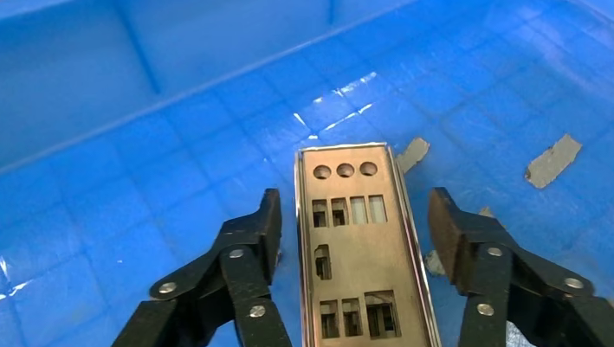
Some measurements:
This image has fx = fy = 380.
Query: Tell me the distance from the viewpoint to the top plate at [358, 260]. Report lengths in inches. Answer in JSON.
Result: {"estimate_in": 6.3}
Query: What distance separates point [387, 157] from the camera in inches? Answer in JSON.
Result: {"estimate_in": 7.4}
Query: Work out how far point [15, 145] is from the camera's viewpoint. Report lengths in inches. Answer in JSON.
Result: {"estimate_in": 8.8}
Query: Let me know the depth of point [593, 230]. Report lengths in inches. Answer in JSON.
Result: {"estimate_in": 7.6}
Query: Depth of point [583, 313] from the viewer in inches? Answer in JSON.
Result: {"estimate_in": 3.3}
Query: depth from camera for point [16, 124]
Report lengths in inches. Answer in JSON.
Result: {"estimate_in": 8.5}
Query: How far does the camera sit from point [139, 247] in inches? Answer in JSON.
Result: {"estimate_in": 7.8}
